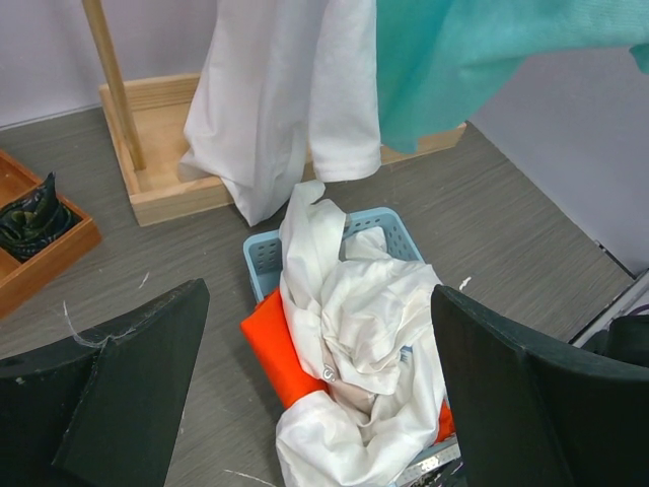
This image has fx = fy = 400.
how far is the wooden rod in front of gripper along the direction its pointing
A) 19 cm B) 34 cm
B)
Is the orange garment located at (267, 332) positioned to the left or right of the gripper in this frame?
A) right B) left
B)
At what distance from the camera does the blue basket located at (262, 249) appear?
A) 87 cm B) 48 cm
B)
